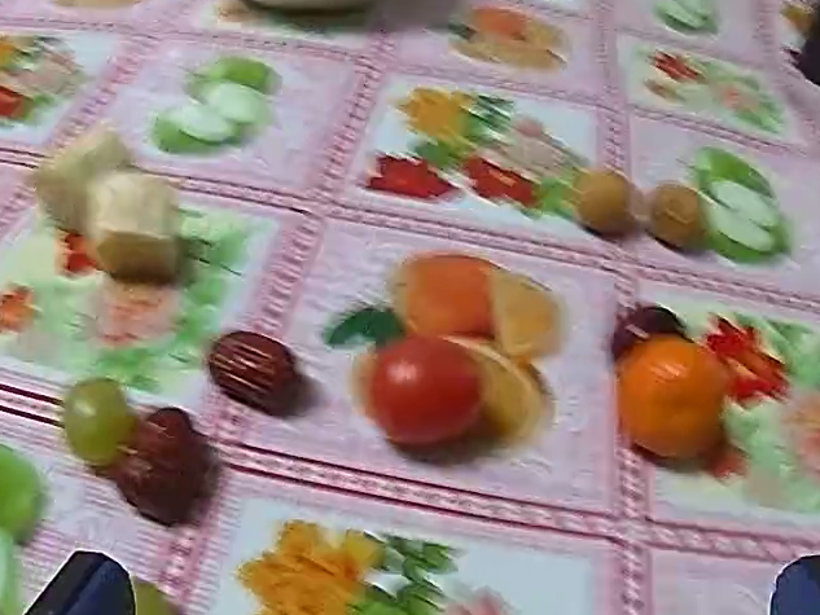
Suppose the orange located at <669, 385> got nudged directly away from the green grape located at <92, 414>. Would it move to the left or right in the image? right
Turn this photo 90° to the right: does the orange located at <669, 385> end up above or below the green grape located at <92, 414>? below
